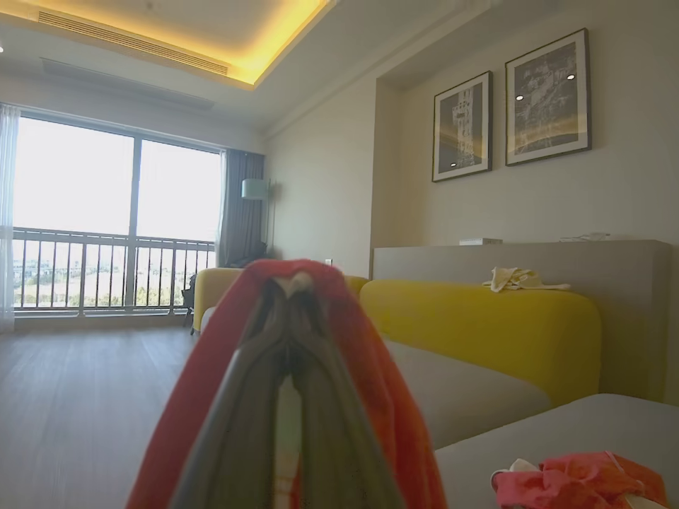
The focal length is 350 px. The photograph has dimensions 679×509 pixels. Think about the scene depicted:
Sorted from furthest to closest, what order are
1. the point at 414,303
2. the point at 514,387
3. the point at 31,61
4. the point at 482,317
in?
the point at 31,61 > the point at 414,303 > the point at 482,317 > the point at 514,387

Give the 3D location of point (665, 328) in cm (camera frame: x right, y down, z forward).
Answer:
(125.8, 28.6, 144.4)

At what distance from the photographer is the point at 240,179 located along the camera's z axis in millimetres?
3671

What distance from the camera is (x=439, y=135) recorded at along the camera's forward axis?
2.41 metres

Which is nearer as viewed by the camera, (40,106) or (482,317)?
(482,317)

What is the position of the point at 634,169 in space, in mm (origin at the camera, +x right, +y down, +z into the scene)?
(1293, -376, 1625)

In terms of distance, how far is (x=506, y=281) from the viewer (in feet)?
4.90

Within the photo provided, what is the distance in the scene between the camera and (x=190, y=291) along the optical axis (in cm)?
313.6

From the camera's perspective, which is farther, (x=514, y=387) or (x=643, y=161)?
(x=643, y=161)

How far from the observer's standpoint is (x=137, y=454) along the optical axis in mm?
1193

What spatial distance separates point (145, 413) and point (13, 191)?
2316 millimetres

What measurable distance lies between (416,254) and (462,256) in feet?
0.96

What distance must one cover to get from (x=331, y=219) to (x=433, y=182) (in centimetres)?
85.0

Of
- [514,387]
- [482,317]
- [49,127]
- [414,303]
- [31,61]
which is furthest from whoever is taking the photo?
[49,127]

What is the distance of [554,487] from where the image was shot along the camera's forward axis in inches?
19.29

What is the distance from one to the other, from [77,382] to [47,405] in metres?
0.32

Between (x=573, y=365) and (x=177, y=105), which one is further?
(x=177, y=105)

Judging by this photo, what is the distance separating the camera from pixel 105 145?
2984mm

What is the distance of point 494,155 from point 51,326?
11.960 ft

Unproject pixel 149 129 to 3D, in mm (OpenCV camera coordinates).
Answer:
(-1798, -1193, 3066)

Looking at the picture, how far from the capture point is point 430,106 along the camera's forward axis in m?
2.52

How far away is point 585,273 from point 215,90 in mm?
3072

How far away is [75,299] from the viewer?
9.314 ft
